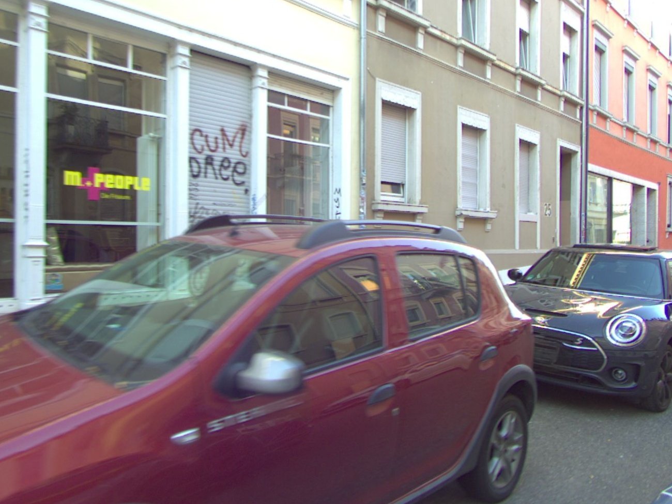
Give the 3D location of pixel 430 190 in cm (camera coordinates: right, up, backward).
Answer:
(170, 109, -976)

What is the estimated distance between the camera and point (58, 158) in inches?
495

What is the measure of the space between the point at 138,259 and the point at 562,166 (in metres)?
15.0

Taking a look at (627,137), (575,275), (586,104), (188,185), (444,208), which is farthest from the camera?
(627,137)

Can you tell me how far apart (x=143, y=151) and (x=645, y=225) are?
19471 millimetres

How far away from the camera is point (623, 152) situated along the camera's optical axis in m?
17.8

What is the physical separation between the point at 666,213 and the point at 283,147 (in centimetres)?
1849

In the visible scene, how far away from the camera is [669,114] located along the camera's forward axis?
72.5 ft

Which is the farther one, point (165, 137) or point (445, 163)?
point (445, 163)

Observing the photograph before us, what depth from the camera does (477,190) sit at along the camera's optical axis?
1138cm

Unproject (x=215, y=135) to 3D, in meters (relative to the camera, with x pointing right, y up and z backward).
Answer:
(-1.55, 1.44, -6.44)

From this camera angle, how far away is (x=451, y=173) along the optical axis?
1026 centimetres

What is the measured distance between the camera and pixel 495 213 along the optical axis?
11.3 m

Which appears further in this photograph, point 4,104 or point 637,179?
point 637,179

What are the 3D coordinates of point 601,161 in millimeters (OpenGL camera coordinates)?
(7806, 2602, -16425)

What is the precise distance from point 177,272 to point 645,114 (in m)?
21.4

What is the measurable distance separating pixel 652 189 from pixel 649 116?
2.93m

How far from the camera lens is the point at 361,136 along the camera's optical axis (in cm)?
823

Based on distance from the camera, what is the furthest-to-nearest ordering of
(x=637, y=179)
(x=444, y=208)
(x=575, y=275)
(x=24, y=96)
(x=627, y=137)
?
(x=637, y=179) → (x=627, y=137) → (x=444, y=208) → (x=575, y=275) → (x=24, y=96)

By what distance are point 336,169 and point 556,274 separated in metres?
3.39

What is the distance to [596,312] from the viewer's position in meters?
5.19

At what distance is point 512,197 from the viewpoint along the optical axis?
478 inches
